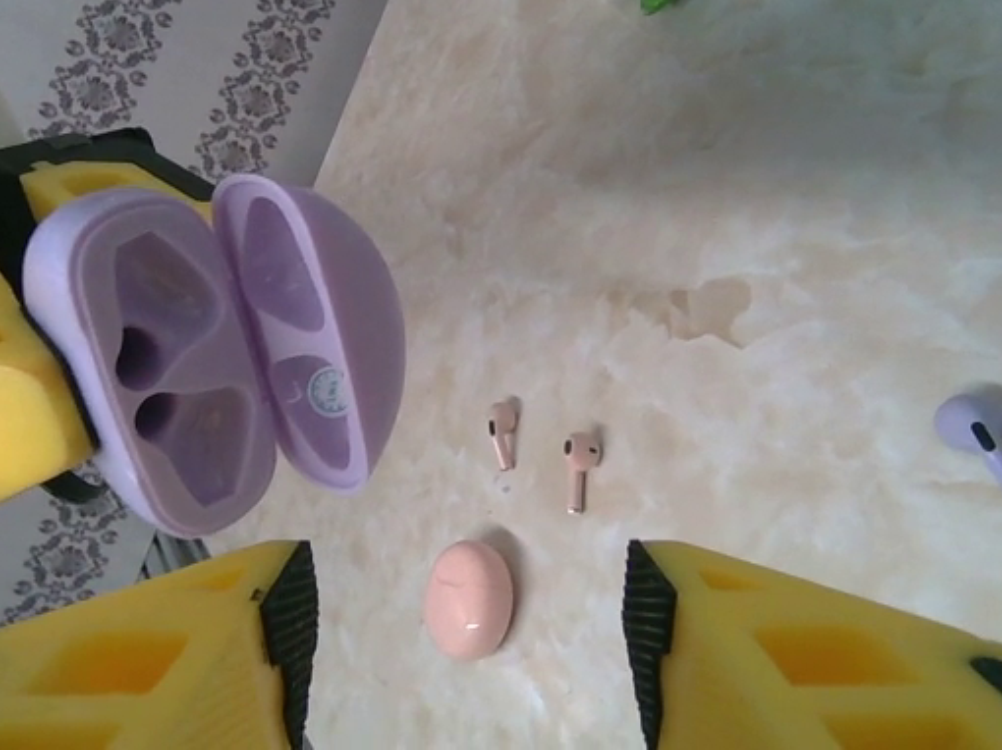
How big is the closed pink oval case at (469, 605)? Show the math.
Actual size: about 4.8 cm
Edges: (469, 540), (469, 660)
Apparent size = 660 - 540 = 120 px
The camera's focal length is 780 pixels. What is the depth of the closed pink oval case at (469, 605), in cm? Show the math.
Depth = focal length * actual size / apparent size = 780 * 4.8 / 120 = 31.2 cm
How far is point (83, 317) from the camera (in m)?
0.10
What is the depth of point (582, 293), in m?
0.36
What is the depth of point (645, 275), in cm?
33.4
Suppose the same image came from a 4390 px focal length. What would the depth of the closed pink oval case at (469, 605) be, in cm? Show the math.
Depth = focal length * actual size / apparent size = 4390 * 4.8 / 120 = 175.6 cm
